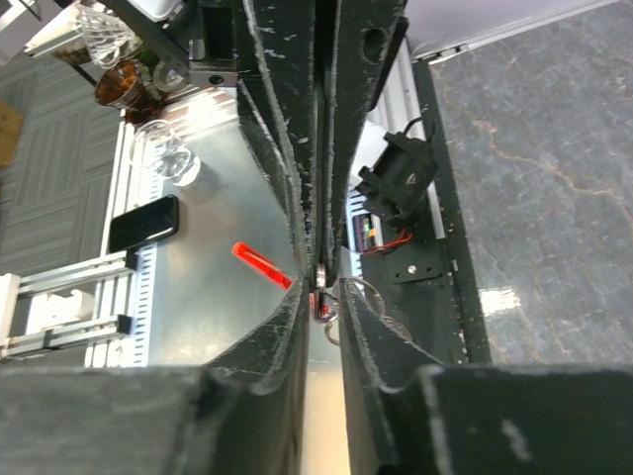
If I'm looking through this camera, how far away is the point at (454, 300)? I need it in centimeters. Answer in JSON. -> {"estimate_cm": 51.8}
Which is closer to the camera if you compare the point at (284, 199) and the point at (142, 177)? Answer in JSON. -> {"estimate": "point at (284, 199)"}
Find the distance between the point at (7, 122) and the camera. I need it in centimeters. Answer in JSON. -> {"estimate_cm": 254.3}
Give the depth of the point at (616, 274) relative to the camera. I need it in centimeters. Answer in JSON. -> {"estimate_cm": 45.8}
Could you estimate how far the point at (418, 143) is from the camera? I need it in centimeters. Answer in JSON. -> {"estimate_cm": 45.9}
The point at (76, 235) is how far from the camera? I need it in centimeters. Answer in JSON. -> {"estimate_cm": 206.5}
How far is the point at (418, 143) from the point at (616, 274)? I need it in centimeters. Answer in JSON. -> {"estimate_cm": 26.4}
